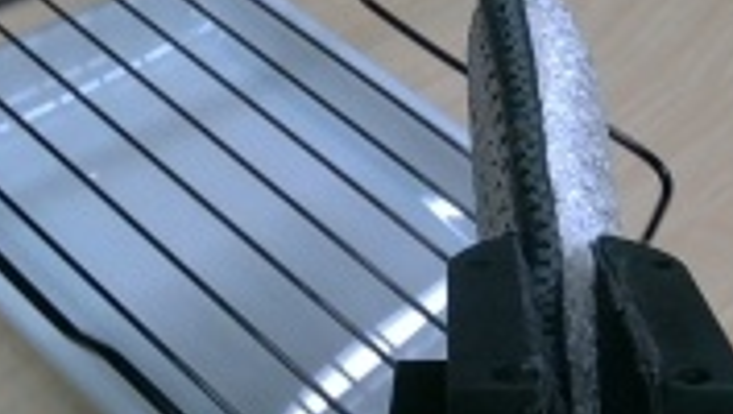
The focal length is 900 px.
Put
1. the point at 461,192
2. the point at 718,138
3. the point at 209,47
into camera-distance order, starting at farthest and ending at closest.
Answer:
the point at 718,138 > the point at 209,47 > the point at 461,192

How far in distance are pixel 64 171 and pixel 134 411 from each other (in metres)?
0.089

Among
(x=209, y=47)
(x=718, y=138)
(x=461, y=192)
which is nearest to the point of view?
(x=461, y=192)

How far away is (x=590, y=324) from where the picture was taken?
0.102m

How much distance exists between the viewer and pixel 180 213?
27.2 cm

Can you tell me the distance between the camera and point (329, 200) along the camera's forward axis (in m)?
0.282

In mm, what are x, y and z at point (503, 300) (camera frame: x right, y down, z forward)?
(14, 10, 91)

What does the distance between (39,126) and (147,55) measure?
0.044 meters

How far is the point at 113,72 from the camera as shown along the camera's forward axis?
0.295 m

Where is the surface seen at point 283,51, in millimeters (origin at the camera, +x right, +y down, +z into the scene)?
(-27, -53, 318)

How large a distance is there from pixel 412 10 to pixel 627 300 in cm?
29.3

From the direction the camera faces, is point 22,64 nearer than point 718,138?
Yes

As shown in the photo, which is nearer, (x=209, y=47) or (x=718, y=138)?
(x=209, y=47)

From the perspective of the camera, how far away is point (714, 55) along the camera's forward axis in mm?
380

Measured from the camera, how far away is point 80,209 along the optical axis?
0.877 ft

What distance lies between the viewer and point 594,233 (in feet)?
0.387

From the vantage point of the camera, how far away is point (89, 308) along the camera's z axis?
245mm

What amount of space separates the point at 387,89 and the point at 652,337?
23.2 cm

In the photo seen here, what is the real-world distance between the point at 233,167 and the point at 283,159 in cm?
1.6

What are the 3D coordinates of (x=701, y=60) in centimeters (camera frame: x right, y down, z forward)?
(14.5, -6.4, 37.7)

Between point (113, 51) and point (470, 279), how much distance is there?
0.754ft

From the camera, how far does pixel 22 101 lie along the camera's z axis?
0.916 ft
